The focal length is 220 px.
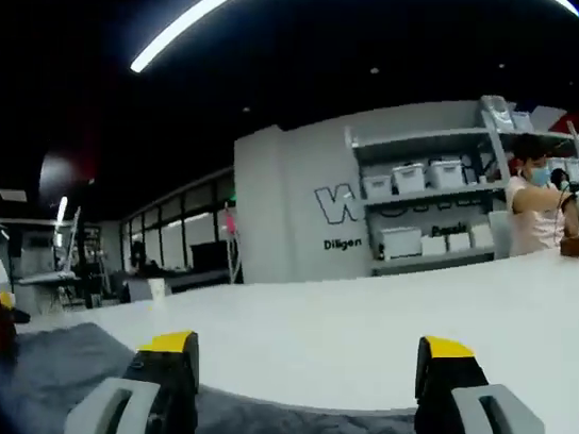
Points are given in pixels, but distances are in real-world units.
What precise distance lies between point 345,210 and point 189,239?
342.6 centimetres

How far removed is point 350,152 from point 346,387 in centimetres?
209.5

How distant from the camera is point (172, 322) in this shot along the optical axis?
46.1cm

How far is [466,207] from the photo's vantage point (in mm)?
2023

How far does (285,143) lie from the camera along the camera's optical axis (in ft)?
10.296

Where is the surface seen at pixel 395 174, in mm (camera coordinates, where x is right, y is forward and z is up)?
(942, 1848, 393)

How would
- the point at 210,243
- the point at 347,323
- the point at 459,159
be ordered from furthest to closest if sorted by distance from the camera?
the point at 210,243 > the point at 459,159 > the point at 347,323

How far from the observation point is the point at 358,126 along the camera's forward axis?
2735 mm

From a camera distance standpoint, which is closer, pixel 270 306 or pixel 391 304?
pixel 391 304

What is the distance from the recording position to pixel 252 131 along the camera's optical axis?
10.392 feet

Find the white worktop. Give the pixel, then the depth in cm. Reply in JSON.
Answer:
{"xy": [374, 321], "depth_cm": 35.2}

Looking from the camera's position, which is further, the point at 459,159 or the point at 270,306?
the point at 459,159

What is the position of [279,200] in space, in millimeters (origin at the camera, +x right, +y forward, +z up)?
(-128, 2861, 210)

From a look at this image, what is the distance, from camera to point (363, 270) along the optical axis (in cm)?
249.9

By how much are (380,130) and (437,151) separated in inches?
31.40

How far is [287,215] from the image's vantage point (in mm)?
2901

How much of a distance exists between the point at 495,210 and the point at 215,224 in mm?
4530

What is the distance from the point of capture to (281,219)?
2819 mm
